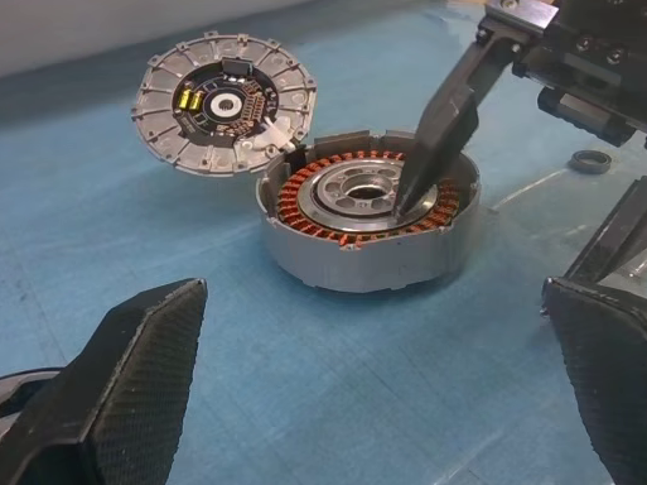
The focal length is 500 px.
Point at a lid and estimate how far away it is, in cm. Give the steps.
Location: (226, 100)
Edge pixels: (141, 88), (310, 122)
Apparent size = √((310 − 141)² + (122 − 88)²) = 172 px
Real size ≈ 9.0 cm
Distance = focal length × real size / apparent size = 500 × 9.0 / 172 = 26.2 cm
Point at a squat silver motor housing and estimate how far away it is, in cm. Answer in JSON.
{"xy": [391, 263], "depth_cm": 18.8}
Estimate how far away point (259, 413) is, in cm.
16.4
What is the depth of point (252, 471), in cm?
14.8
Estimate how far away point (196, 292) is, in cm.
9.8
